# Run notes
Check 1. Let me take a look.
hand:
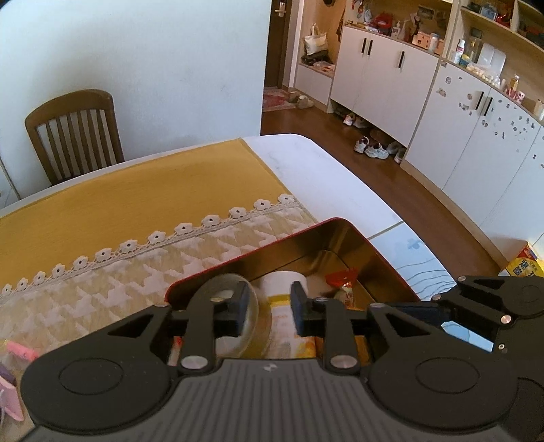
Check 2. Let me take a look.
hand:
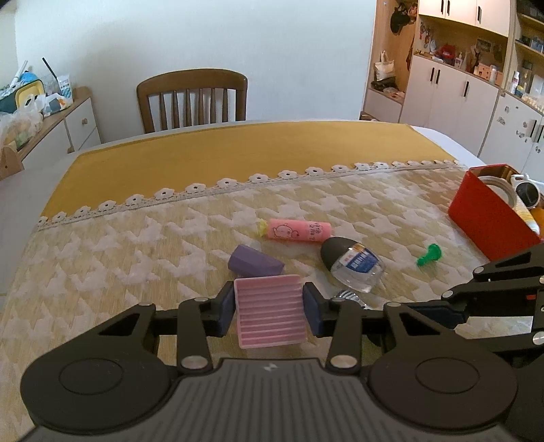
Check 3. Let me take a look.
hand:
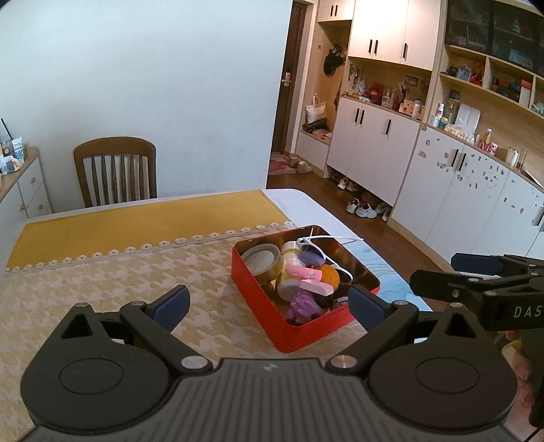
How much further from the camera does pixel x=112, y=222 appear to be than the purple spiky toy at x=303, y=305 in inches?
6.5

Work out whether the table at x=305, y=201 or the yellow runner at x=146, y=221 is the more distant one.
table

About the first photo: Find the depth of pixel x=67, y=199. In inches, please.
12.1

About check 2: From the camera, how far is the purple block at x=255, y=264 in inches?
7.1

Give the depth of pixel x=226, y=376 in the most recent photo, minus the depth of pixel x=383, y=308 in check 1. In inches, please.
-1.5

